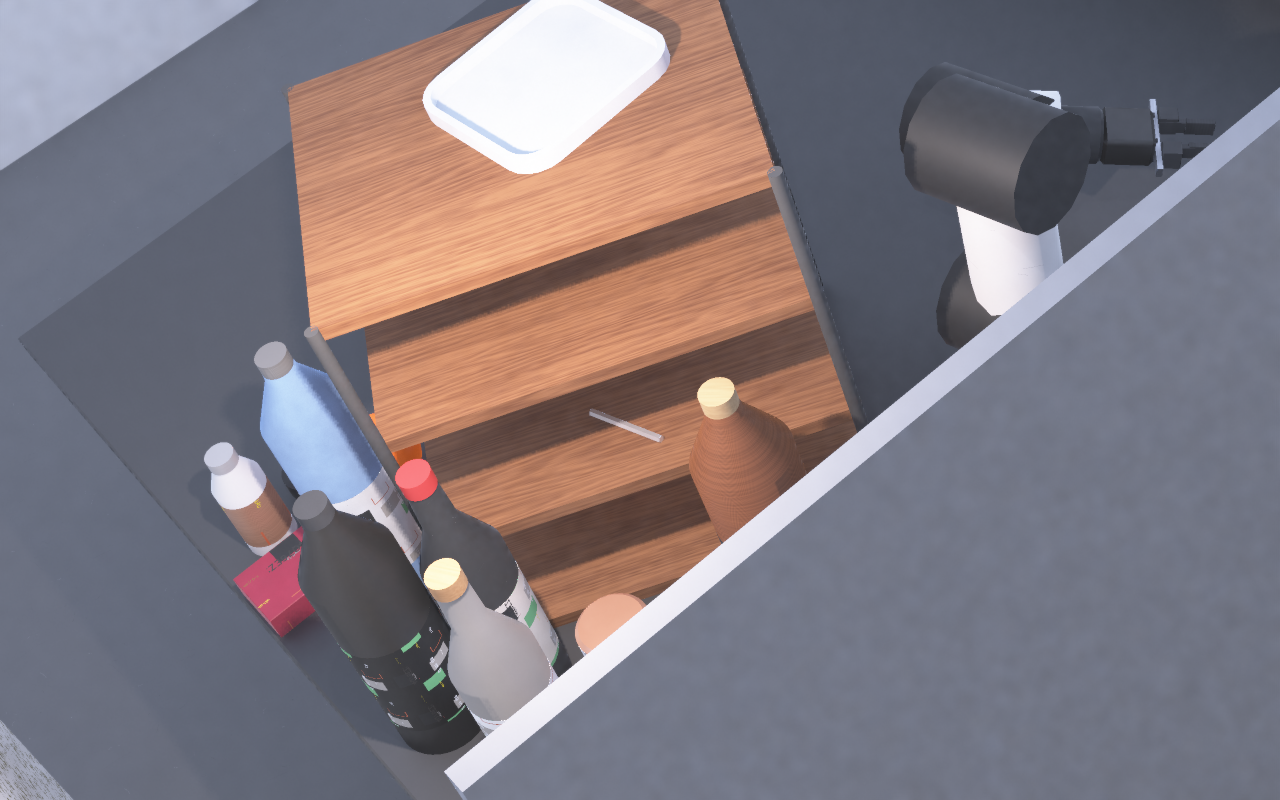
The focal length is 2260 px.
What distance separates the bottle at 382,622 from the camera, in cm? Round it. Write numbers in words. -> one hundred eighty-seven centimetres
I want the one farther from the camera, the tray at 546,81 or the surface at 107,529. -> the surface at 107,529
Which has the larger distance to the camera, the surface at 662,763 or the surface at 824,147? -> the surface at 824,147
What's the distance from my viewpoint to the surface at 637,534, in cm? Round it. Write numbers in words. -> two hundred nine centimetres
